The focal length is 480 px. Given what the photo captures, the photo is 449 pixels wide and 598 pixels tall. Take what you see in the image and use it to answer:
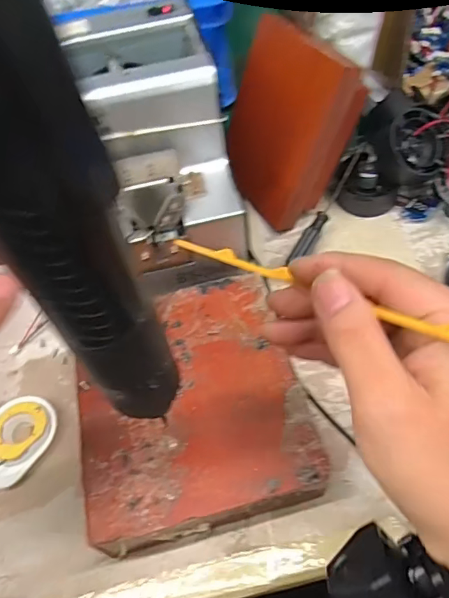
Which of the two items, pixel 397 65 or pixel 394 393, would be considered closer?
pixel 394 393

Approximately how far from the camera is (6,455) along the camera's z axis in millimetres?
302

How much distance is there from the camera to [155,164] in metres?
0.304

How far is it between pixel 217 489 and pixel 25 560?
0.405 ft

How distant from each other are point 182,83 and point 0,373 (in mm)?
237

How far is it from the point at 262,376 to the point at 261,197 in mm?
179

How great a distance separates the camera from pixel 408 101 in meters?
0.410

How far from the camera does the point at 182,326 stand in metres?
0.312

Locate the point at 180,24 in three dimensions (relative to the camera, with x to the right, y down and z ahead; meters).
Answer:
(-0.032, -0.197, 0.346)

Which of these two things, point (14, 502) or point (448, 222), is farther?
point (448, 222)

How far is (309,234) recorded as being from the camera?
37.7 centimetres

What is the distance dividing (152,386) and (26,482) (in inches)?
6.62

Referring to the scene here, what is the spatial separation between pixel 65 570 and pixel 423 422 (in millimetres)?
224

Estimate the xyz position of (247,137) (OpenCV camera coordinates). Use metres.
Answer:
(0.020, -0.137, 0.407)

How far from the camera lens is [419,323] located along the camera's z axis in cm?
16.1

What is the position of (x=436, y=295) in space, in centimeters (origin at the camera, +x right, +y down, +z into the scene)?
(7.1, -0.1, 16.1)

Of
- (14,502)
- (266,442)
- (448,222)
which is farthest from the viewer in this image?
(448,222)

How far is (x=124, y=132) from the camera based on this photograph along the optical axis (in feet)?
1.005

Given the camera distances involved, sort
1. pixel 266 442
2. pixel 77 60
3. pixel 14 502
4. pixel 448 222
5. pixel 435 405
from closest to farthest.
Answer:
1. pixel 435 405
2. pixel 266 442
3. pixel 14 502
4. pixel 77 60
5. pixel 448 222

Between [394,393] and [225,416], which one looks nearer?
[394,393]

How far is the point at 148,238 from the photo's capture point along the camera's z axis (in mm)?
309

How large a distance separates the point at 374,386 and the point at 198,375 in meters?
0.147

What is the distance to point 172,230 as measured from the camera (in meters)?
0.311
